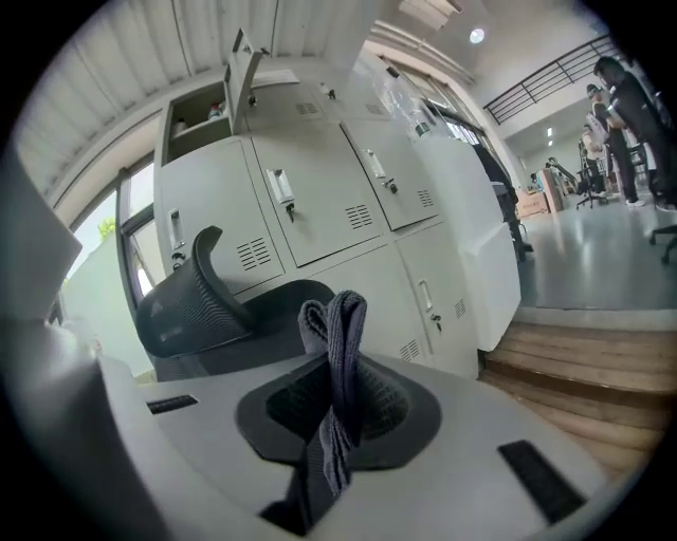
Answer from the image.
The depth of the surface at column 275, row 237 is 370 mm.
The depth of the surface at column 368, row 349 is 423 mm.
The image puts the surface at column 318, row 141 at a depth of 423 mm.
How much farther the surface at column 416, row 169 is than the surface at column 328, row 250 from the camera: 128 mm.
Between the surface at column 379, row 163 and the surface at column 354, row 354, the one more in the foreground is the surface at column 354, row 354.
